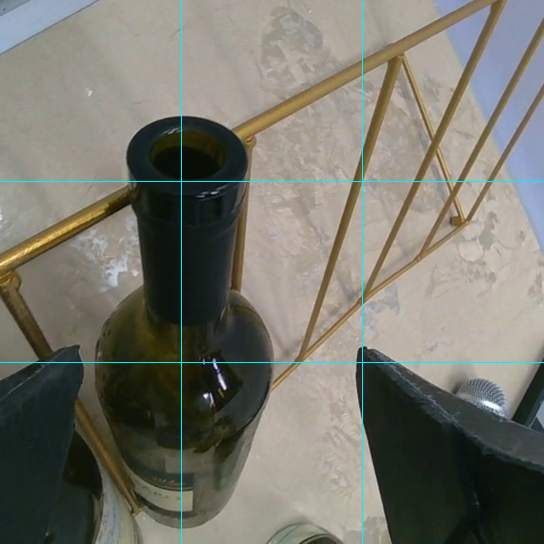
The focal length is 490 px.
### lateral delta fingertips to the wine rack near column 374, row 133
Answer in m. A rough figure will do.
0.07 right

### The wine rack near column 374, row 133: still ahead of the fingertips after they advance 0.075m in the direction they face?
Yes.

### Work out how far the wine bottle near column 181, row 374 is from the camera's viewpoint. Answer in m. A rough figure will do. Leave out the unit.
0.17

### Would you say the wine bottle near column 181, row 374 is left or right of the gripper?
left

